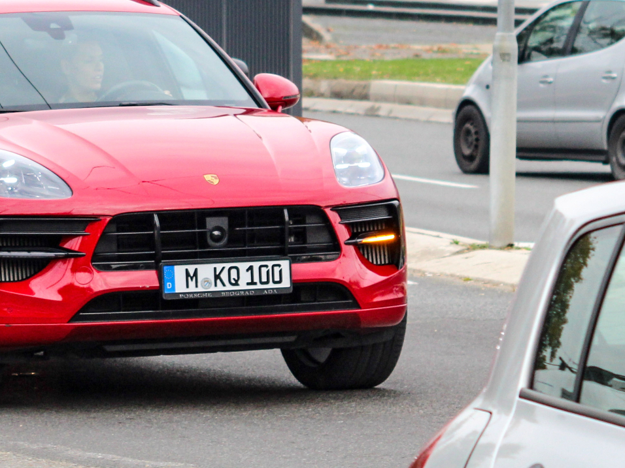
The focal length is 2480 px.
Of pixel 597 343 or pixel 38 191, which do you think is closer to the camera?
pixel 597 343

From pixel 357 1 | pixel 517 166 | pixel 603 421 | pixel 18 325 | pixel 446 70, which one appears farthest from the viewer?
pixel 357 1

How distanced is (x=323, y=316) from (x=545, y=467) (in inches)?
209

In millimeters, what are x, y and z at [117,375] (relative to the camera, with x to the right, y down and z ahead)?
(-847, 617, 10789)

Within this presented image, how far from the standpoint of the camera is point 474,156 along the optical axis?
21.6 m

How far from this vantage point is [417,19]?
5695cm

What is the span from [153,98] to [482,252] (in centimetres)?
514

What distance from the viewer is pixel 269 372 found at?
35.5ft

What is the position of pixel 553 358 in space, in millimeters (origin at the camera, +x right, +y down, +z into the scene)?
(412, 213, 4328)

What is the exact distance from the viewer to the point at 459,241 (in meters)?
15.6

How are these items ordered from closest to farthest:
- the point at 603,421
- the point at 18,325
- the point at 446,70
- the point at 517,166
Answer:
1. the point at 603,421
2. the point at 18,325
3. the point at 517,166
4. the point at 446,70

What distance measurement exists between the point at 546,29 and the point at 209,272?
12.2 metres

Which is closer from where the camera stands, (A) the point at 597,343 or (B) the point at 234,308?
(A) the point at 597,343

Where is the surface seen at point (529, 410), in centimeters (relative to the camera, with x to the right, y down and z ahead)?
(37, 30, 432)

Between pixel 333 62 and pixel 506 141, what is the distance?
23.5m

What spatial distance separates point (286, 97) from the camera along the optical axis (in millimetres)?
10428

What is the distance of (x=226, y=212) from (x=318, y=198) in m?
0.38

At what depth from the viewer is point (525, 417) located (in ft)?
14.1

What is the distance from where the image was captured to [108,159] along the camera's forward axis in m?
9.26

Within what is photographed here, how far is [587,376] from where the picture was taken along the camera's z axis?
13.8 ft

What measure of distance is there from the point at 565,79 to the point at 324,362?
10.8 meters

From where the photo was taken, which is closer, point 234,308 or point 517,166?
point 234,308

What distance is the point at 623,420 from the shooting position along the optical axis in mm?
4051
